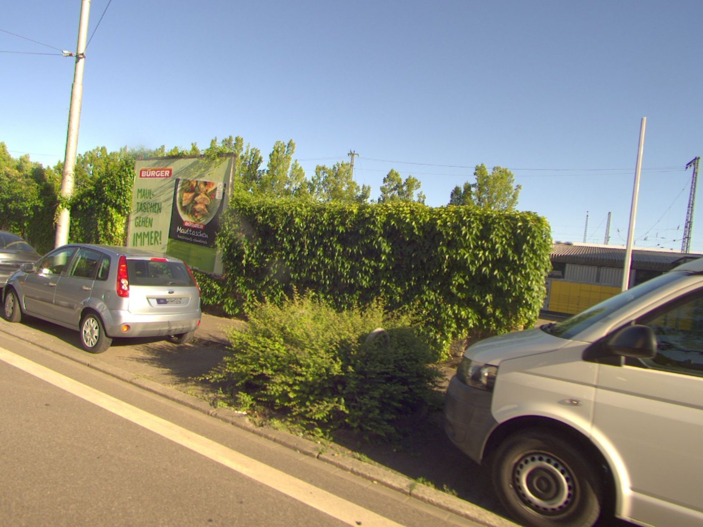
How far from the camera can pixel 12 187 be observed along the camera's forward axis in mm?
14166

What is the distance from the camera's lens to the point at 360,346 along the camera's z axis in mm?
4673

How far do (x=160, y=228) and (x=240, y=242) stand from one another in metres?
3.01

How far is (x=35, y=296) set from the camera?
6.59m

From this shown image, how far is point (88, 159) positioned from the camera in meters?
43.2

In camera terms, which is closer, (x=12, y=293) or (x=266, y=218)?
(x=12, y=293)

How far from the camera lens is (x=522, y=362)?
3.14m

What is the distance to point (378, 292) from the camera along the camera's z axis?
304 inches

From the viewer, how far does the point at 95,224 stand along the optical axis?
11862mm

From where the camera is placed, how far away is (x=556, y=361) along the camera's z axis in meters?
3.04

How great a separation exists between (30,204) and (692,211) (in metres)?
81.6

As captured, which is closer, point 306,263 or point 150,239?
point 306,263

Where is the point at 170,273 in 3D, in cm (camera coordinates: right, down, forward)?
(-270, 14, 633)

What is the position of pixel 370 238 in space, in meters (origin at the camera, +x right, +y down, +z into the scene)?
(0.33, -0.42, 7.72)

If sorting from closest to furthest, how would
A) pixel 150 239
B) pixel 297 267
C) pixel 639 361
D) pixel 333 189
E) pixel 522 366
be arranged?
1. pixel 639 361
2. pixel 522 366
3. pixel 297 267
4. pixel 150 239
5. pixel 333 189

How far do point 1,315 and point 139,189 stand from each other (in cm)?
470

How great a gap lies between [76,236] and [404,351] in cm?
1154

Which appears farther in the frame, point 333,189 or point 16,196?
point 333,189

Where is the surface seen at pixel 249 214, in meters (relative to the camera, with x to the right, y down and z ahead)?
(-2.16, -1.00, 9.09)

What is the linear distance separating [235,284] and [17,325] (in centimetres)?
389

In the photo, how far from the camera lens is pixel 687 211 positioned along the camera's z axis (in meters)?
67.8

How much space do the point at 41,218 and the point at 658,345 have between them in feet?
52.4

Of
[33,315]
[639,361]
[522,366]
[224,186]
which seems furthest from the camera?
[224,186]
